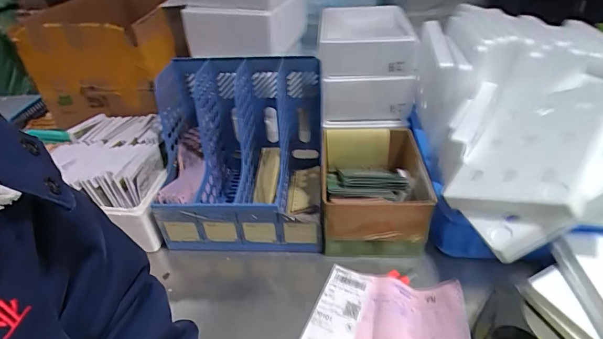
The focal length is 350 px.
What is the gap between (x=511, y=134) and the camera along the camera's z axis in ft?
2.08

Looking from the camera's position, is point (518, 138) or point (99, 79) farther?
point (99, 79)

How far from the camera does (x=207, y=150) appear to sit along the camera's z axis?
30.62 inches

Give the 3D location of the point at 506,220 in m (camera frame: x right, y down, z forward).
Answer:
(0.313, 0.078, 0.535)

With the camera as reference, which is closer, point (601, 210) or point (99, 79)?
point (601, 210)

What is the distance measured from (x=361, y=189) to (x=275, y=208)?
164 millimetres

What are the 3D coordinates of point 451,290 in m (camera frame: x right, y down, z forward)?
(0.252, 0.203, 0.589)

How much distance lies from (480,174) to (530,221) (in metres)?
0.12

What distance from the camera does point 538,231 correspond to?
0.49 m

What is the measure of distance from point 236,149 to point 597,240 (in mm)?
751

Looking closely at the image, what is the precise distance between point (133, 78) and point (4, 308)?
739mm

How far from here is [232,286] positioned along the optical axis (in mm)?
668

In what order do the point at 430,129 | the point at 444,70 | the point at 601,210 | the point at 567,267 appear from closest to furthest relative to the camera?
the point at 601,210 → the point at 567,267 → the point at 444,70 → the point at 430,129

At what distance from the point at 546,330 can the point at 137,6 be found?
1264 mm

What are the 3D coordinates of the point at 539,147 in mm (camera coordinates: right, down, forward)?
(379, -35, 559)

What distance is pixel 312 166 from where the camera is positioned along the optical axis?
2.976 feet

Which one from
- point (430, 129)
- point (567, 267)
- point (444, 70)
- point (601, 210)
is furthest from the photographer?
point (430, 129)

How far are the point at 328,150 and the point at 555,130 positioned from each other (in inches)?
17.30

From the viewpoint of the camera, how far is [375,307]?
0.59 m

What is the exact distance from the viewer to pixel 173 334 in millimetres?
312

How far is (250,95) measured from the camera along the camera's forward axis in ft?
2.60

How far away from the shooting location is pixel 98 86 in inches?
31.47

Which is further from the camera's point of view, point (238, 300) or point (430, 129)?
point (430, 129)
